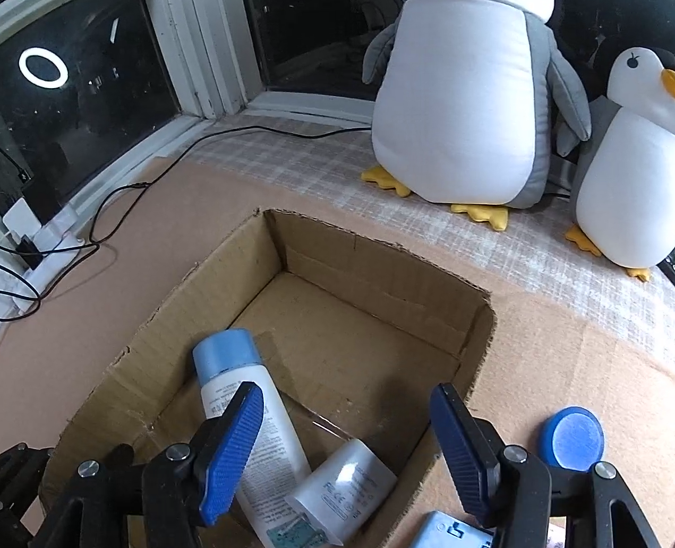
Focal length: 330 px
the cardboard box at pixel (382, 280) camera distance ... 206mm
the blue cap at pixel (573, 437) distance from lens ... 143mm
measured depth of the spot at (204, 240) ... 308mm
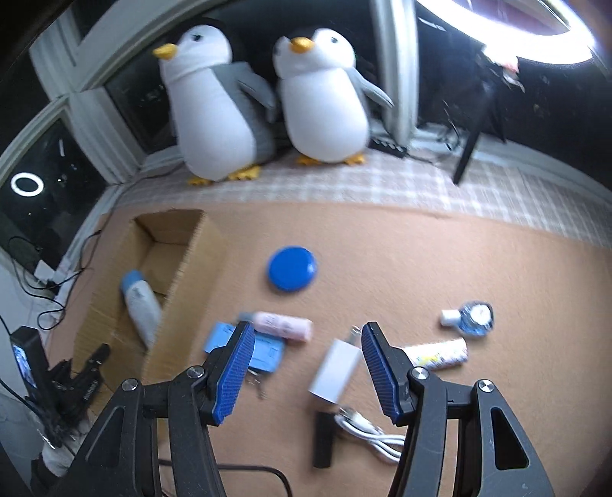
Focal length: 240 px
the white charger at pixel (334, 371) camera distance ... 165mm
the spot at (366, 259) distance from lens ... 245mm
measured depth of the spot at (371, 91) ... 242mm
